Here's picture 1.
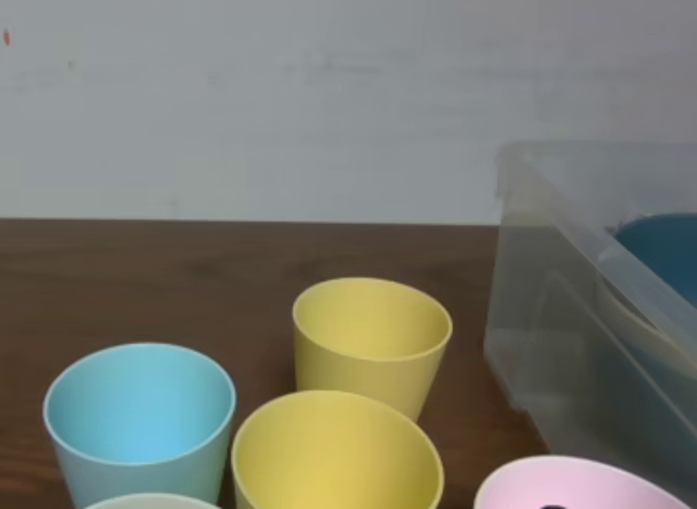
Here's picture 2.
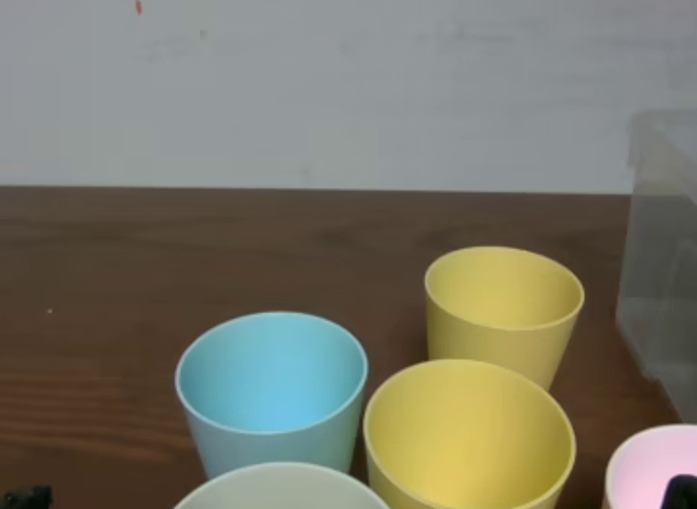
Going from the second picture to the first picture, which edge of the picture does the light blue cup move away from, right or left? right
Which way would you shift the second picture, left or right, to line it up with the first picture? left
